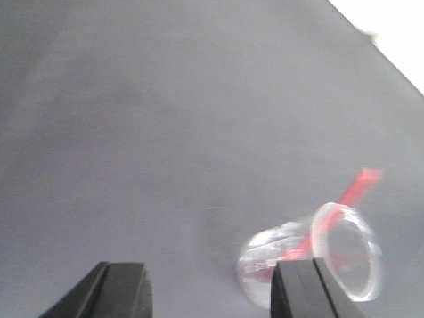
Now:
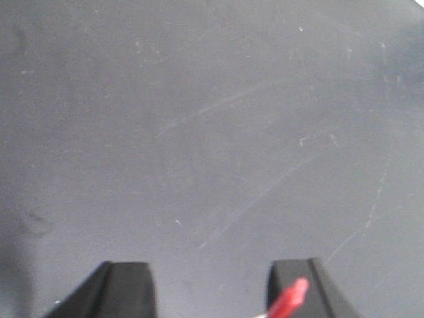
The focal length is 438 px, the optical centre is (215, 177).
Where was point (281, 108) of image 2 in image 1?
[359, 159]
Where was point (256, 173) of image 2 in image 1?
[336, 192]
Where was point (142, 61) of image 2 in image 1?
[276, 101]
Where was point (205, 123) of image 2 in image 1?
[307, 149]
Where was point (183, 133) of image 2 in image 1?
[293, 149]
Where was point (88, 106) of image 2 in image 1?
[244, 115]
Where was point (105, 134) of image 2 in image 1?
[250, 133]
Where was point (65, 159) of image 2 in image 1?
[228, 138]
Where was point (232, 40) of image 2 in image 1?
[332, 108]
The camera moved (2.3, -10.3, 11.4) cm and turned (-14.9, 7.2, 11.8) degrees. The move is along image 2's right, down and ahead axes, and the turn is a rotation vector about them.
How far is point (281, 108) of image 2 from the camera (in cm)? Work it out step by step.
In image 1: (359, 159)
Lens distortion: small
Without the rotation = (359, 159) rotated by (14.9, -7.2, -11.8) degrees = (288, 19)
Shift in y = 19 - 108 = -89 px
Pixels from centre = 19 - 177 = -158 px
Depth = (focal length * move down - pixels from centre * move ahead) / shift = (438 * (-10.3) - (-158) * 11.4) / (-89) = (-4511.4 - (-1801.2)) / (-89) = -2710.2 / (-89) = 30.5 cm
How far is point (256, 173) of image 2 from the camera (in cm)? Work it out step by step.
In image 1: (336, 192)
Lens distortion: small
Without the rotation = (336, 192) rotated by (14.9, -7.2, -11.8) degrees = (270, 58)
Shift in y = 58 - 173 = -115 px
Pixels from centre = 58 - 177 = -119 px
Depth = (focal length * move down - pixels from centre * move ahead) / shift = (438 * (-10.3) - (-119) * 11.4) / (-115) = (-4511.4 - (-1356.6)) / (-115) = -3154.8 / (-115) = 27.4 cm
